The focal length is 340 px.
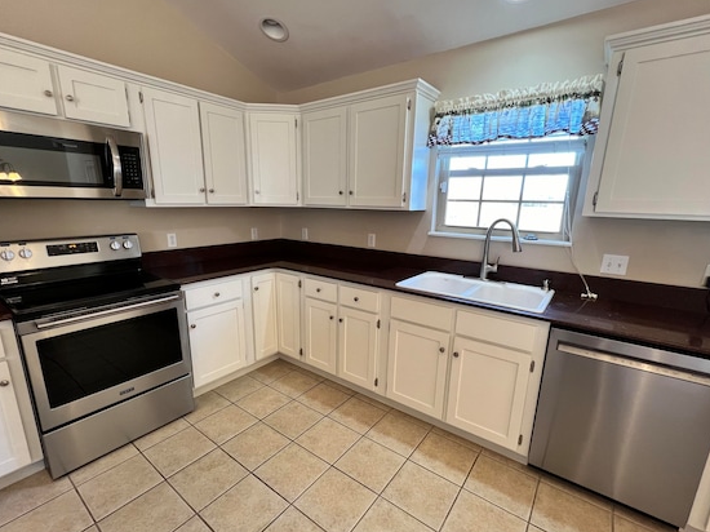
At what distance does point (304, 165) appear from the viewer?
2884mm

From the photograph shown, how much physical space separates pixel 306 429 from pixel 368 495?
0.61 meters

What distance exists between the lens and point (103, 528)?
1442 millimetres

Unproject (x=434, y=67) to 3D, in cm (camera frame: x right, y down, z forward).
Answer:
(55, -139, 246)

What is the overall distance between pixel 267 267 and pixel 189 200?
2.49 ft

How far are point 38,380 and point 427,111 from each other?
2749 millimetres

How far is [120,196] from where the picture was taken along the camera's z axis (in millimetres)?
2029

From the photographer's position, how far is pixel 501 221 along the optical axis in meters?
2.14

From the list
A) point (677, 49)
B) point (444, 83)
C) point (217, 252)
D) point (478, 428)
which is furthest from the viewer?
point (217, 252)

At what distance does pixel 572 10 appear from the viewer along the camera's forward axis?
6.37 ft

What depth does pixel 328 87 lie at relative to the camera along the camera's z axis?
3.00 metres

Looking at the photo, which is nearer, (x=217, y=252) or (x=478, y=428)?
(x=478, y=428)

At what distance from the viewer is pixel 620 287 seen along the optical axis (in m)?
2.00

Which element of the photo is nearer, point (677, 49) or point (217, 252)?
point (677, 49)

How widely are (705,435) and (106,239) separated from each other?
331 cm

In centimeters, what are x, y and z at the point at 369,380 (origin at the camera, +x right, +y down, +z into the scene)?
(10, 83, 241)

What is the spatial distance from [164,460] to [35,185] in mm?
1644

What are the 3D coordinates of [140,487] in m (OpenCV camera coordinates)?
(-1.12, 1.15, 1.66)

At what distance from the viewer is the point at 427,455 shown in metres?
1.98

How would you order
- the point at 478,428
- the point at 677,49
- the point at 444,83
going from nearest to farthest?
the point at 677,49 → the point at 478,428 → the point at 444,83

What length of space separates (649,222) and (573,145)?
1.96 ft

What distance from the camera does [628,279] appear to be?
1980 millimetres

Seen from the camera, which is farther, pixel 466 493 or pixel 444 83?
pixel 444 83
